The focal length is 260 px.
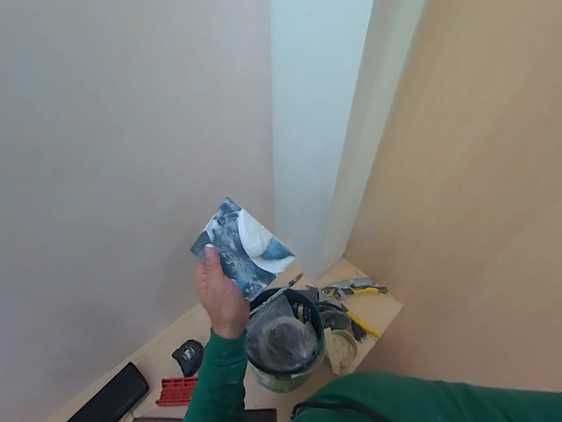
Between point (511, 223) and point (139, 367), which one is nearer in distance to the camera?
point (511, 223)

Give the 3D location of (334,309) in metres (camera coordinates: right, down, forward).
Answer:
(0.140, 0.257, 0.682)

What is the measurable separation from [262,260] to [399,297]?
1.872 feet

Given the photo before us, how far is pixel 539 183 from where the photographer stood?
38.8 cm

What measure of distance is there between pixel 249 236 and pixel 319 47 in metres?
0.42

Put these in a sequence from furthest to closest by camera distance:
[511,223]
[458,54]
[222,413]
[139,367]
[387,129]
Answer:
[139,367] → [387,129] → [511,223] → [458,54] → [222,413]

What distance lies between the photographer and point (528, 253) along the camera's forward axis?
0.45 metres

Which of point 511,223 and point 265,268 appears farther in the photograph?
point 511,223

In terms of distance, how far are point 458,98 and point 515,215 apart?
22.0 cm

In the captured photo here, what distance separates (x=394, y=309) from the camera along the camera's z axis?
77.5cm

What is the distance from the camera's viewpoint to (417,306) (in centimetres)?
75.0

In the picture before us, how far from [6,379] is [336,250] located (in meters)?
0.74

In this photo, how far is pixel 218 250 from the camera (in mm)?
395

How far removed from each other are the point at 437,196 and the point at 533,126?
20.4 cm

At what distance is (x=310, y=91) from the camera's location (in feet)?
1.89

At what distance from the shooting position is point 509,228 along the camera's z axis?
0.46m

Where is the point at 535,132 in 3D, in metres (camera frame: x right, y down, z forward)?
(0.360, -0.111, 0.369)

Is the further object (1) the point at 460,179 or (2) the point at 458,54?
(1) the point at 460,179

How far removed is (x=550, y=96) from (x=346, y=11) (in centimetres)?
36.3

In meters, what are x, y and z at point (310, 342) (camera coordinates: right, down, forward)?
(0.059, 0.265, 0.525)

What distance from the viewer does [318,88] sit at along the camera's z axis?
57.6 cm

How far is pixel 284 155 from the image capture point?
64.4 cm

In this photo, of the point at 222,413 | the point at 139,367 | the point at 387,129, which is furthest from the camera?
the point at 139,367
